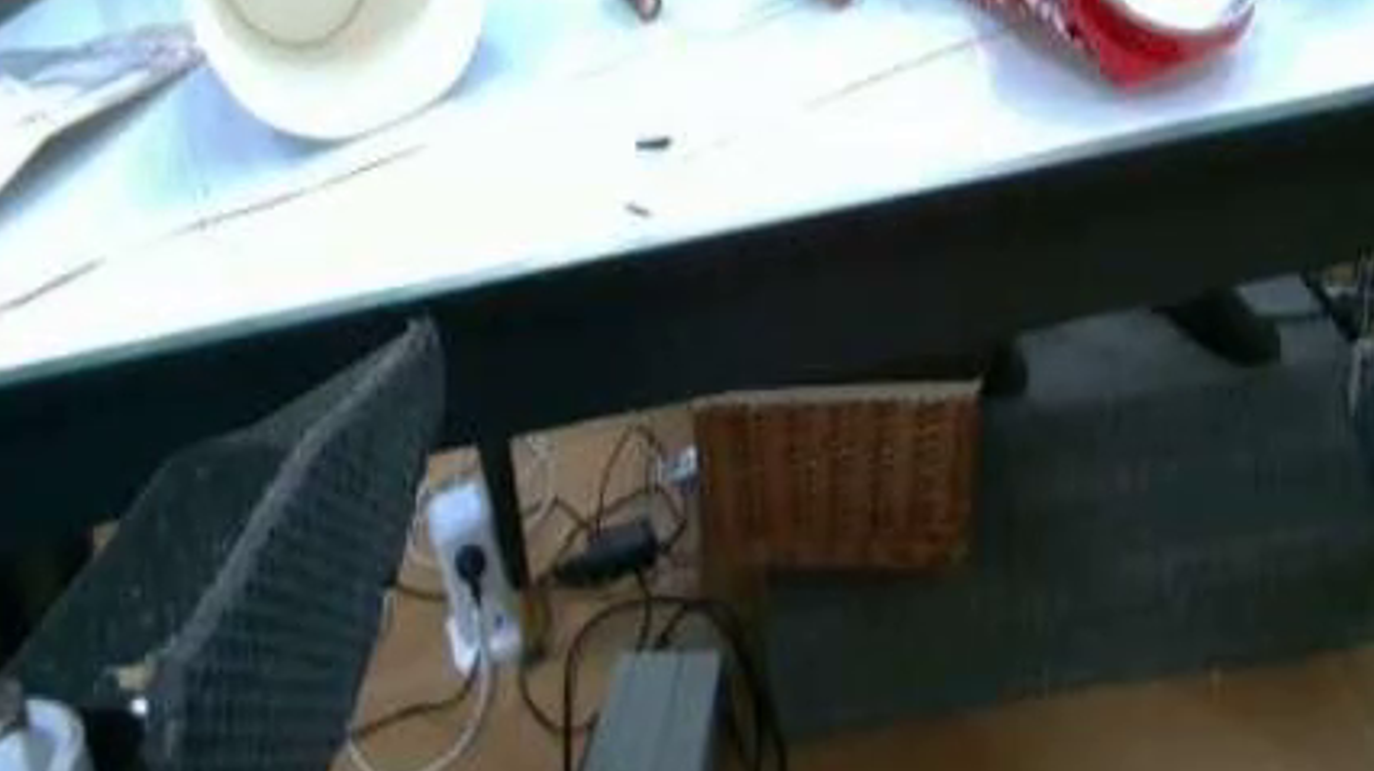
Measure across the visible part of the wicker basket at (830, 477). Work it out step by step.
True size ≈ 29.0 cm
Edges: (701, 477), (975, 477)
Apparent size = 975 − 701 = 274 px
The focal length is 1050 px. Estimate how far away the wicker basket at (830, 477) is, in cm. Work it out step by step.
Distance = focal length × true size ÷ apparent size = 1050 × 29.0 ÷ 274 = 111.1 cm
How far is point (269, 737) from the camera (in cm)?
8.2
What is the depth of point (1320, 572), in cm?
110.7
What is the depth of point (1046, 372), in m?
1.366
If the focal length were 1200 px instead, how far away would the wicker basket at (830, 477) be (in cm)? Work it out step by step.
Distance = focal length × true size ÷ apparent size = 1200 × 29.0 ÷ 274 = 127.0 cm
